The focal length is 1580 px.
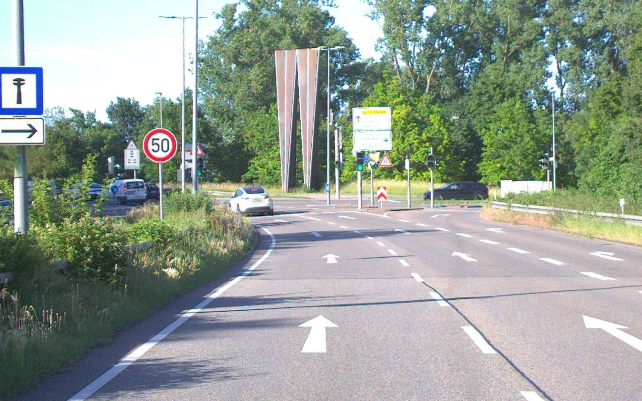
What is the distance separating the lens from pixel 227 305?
22.0m

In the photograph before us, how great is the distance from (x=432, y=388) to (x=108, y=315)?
5.82 m

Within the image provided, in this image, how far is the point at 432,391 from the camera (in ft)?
41.3

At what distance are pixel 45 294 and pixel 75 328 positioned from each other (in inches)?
36.4

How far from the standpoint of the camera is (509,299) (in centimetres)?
2341

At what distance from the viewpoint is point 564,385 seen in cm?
1300

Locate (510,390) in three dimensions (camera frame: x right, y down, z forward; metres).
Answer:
(1.52, 1.52, 12.64)

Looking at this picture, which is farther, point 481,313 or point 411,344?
point 481,313

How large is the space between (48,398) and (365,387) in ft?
8.47

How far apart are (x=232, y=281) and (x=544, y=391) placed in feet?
53.9

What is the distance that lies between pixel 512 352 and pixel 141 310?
5487mm

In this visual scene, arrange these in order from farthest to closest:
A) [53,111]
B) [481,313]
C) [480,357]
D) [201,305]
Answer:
1. [201,305]
2. [481,313]
3. [53,111]
4. [480,357]

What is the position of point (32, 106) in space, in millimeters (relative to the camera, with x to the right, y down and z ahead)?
(-3485, -1129, 19133)

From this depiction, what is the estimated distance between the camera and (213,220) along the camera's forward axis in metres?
40.0

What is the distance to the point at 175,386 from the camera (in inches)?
503

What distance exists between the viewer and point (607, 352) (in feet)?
51.6

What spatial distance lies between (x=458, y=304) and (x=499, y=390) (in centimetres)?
963

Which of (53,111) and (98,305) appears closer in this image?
(98,305)

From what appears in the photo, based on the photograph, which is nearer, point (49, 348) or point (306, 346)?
point (49, 348)

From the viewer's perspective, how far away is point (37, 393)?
482 inches

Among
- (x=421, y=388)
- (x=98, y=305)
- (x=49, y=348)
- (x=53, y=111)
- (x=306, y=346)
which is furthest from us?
(x=53, y=111)

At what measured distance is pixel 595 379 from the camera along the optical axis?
13363 mm

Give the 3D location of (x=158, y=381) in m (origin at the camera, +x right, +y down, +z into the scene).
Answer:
(-1.35, 1.50, 13.14)
